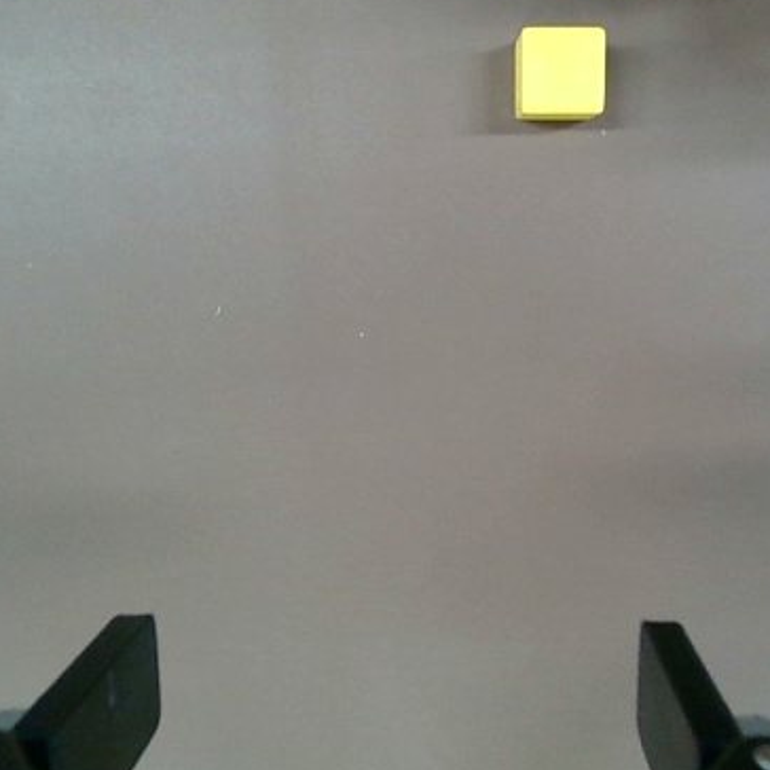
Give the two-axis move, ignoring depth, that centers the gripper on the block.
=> 73 mm to the right, 181 mm up
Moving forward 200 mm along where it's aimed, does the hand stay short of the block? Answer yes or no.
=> yes
